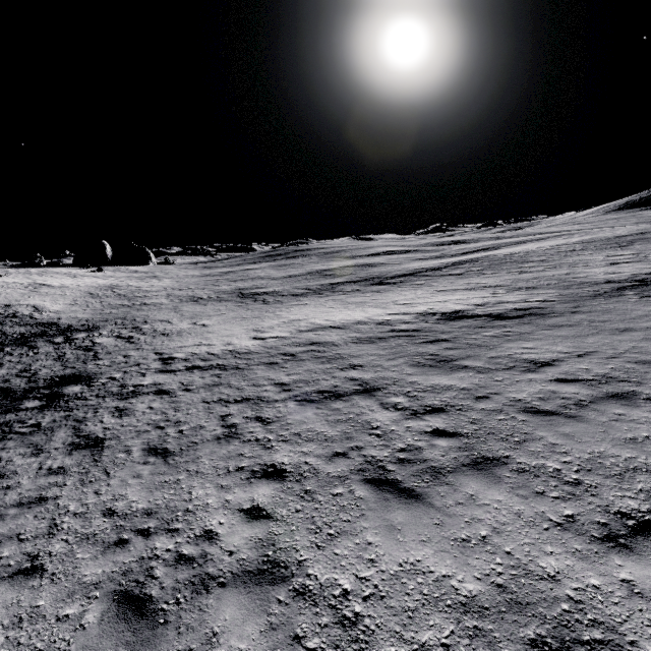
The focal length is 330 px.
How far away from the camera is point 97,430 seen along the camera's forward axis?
9773mm

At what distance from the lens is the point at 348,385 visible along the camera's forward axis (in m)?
10.4

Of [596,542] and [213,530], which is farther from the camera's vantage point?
[213,530]

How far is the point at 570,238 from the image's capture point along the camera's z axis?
39.7 m

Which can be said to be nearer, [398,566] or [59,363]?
[398,566]

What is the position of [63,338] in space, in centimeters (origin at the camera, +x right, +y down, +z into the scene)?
(-1916, 93, 2381)

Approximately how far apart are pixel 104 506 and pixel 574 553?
7.94 metres

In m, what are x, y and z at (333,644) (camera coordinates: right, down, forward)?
(0.09, 3.57, 3.65)

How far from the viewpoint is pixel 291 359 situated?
13.7m

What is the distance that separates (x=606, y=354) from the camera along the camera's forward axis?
9.59 metres

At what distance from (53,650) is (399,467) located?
5.44 m

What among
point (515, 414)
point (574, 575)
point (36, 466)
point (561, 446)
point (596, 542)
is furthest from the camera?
point (36, 466)

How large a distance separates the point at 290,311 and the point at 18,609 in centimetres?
2094

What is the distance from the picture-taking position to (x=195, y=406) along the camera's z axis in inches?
411

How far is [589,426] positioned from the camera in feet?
21.7

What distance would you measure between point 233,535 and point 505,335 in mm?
11771

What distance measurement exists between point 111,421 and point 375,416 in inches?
327

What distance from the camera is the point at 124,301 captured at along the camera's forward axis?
36.5 m

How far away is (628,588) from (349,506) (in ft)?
11.7

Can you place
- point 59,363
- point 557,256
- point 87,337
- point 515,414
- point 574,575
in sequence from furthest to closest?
point 557,256 > point 87,337 > point 59,363 > point 515,414 > point 574,575

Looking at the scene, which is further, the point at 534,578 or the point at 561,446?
the point at 561,446

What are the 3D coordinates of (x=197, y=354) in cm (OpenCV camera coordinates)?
(-645, 146, 1644)

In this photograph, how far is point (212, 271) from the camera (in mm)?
77938
